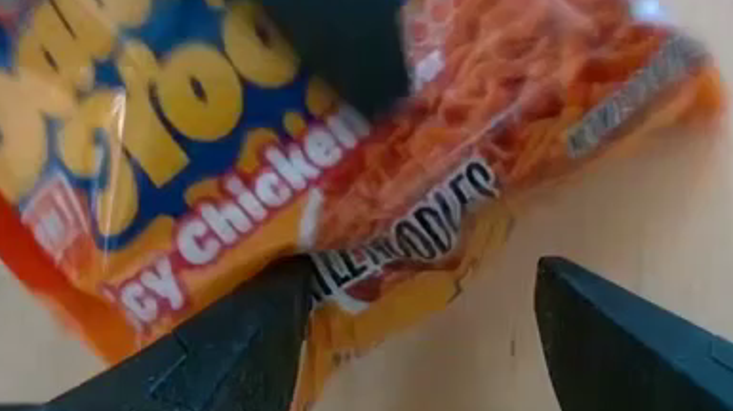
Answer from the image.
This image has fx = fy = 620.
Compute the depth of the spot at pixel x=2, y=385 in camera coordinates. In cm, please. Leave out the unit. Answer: 19.4
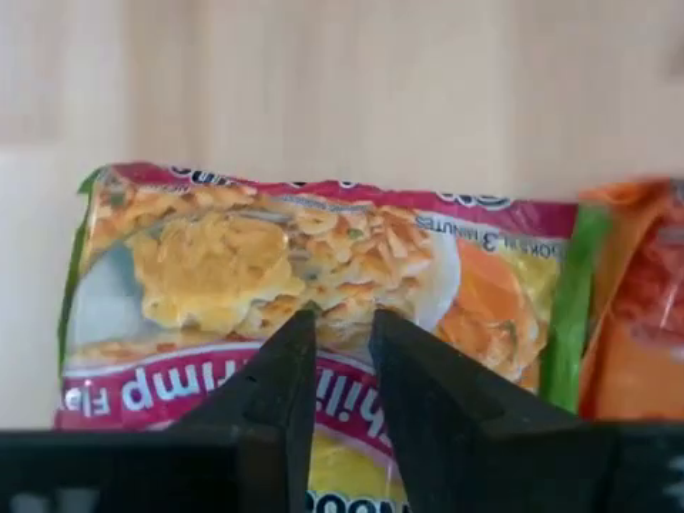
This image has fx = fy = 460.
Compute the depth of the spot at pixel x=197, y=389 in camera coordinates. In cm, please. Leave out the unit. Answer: 9.5
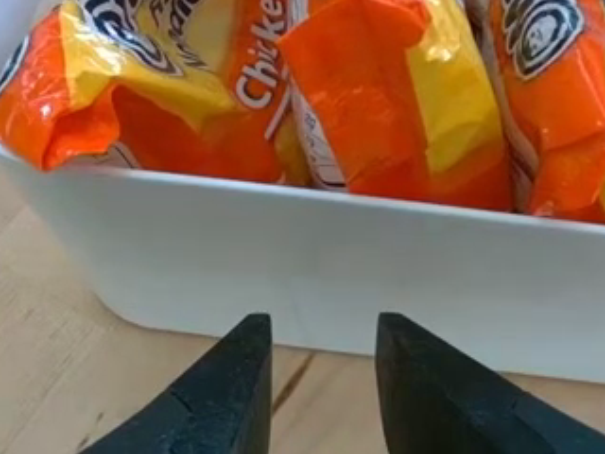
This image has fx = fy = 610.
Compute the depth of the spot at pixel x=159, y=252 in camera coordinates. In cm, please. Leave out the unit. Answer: 12.4
